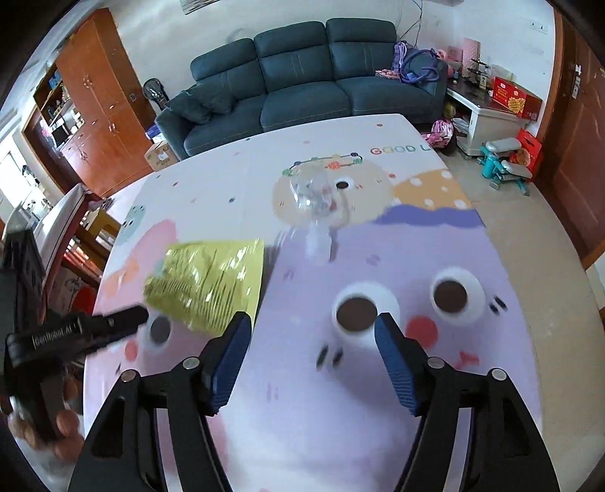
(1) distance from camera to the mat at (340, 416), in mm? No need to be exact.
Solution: 171 millimeters.
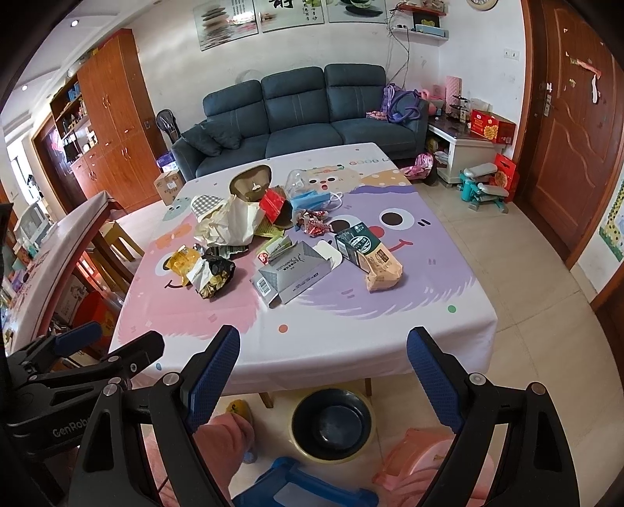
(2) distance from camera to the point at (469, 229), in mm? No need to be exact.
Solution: 1401 millimeters.
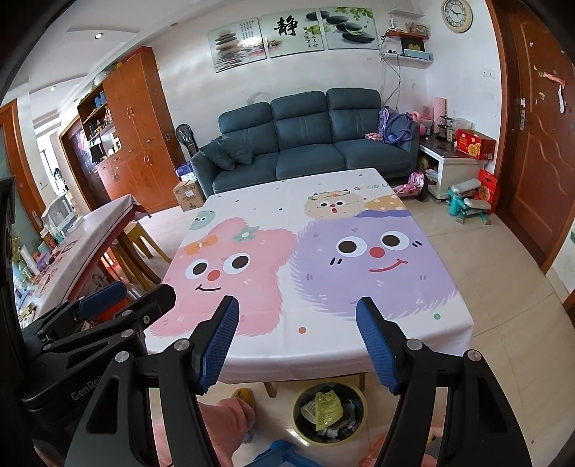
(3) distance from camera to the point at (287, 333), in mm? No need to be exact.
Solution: 356 millimeters.
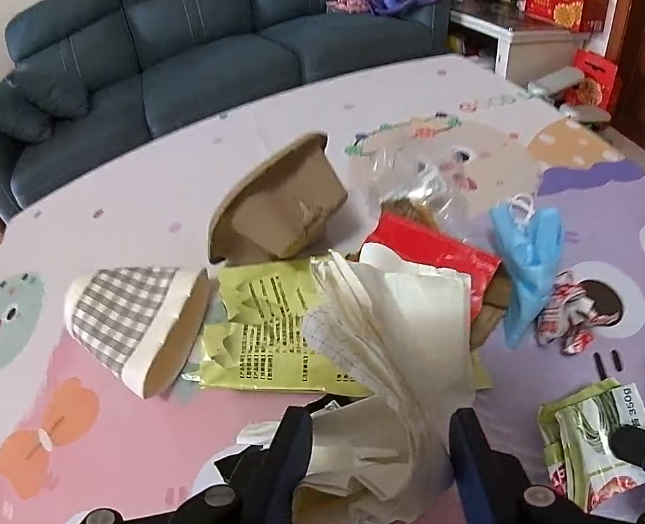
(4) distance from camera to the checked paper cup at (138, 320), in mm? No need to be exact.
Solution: 239 millimeters.
